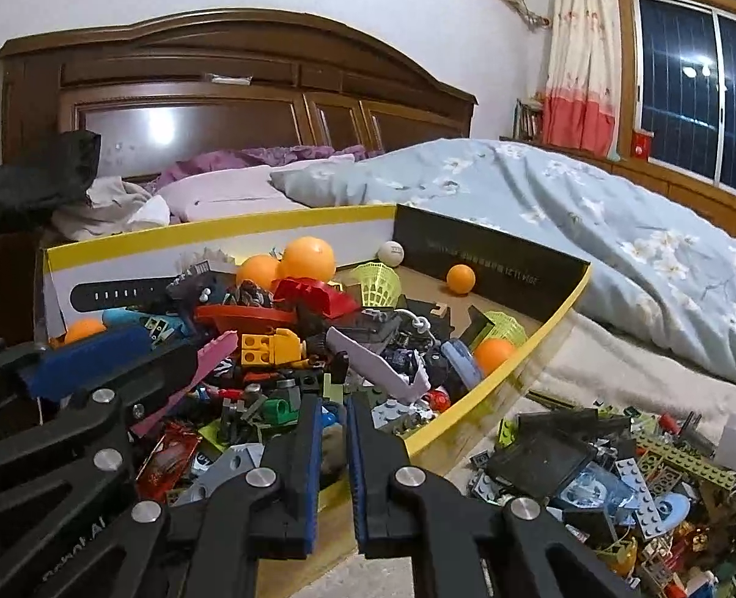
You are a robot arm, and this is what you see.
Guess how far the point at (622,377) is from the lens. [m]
Approximately 0.335 m.
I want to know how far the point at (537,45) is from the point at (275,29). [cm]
The distance is about 224.4 cm.
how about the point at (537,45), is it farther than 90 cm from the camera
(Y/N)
Y.
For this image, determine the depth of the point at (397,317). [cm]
Looks like 23.9 cm.
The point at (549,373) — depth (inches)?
The camera is 13.4 in from the point at (549,373).
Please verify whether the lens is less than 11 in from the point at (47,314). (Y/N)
Y.
